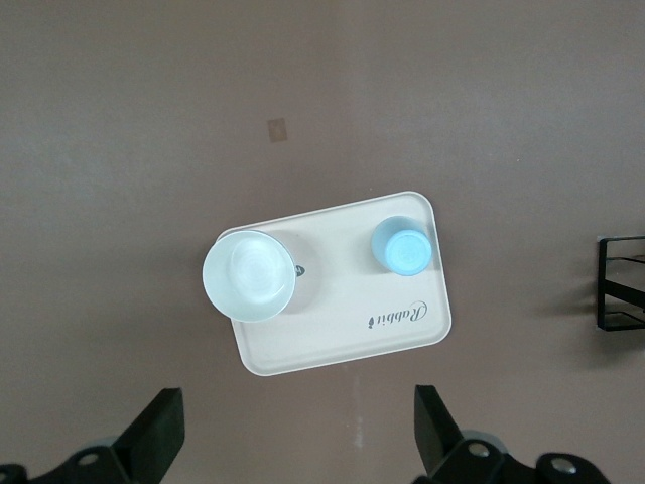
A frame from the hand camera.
Question: The gripper needs to line up with the tray at <353, 310>; what side-to-side move does that take, in centimeters?
Answer: Right 4.9 cm

Question: How far does the light blue cup at <401, 247> sit from the gripper fingertips, in centimeters?
Answer: 31.2 cm

Question: What forward advance puts the fingertips level with the tray at <353, 310>, in centimeters?
Answer: 38.7 cm

